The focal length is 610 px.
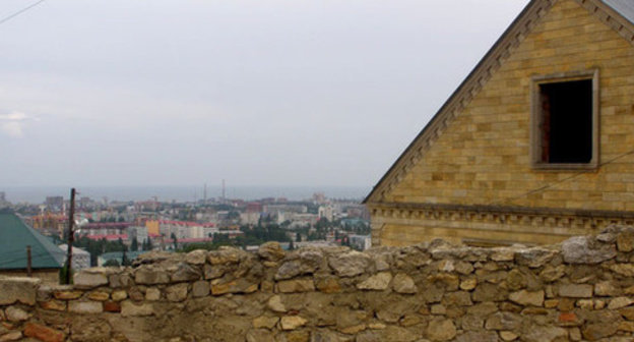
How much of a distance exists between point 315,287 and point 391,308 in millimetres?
701

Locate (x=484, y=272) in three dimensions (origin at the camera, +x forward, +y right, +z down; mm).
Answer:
(5441, 1490, 902)

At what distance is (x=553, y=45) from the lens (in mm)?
12547

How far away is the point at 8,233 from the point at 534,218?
31.3 metres

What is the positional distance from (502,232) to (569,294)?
309 inches

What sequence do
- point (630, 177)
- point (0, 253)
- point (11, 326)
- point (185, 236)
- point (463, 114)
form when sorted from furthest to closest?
point (185, 236), point (0, 253), point (463, 114), point (630, 177), point (11, 326)

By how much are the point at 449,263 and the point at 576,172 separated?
7.73 meters

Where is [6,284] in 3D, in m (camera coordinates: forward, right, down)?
(5.09, -2.59, 0.94)

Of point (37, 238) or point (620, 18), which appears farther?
point (37, 238)

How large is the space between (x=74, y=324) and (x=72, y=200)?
46.7 feet

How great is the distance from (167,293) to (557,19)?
10.4 m

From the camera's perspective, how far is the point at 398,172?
1481 cm

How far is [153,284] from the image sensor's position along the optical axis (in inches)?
206

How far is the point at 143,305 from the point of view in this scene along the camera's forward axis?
521 cm

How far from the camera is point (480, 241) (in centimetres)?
1338

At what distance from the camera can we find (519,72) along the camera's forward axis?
1298cm

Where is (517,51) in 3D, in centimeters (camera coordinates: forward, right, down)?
(1306, 430, -256)

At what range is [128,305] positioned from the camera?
17.0 feet

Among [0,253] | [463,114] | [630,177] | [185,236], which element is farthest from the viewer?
[185,236]

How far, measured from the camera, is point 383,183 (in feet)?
49.5

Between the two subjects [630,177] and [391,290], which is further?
[630,177]

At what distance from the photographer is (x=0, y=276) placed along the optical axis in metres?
5.25

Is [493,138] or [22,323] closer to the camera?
[22,323]
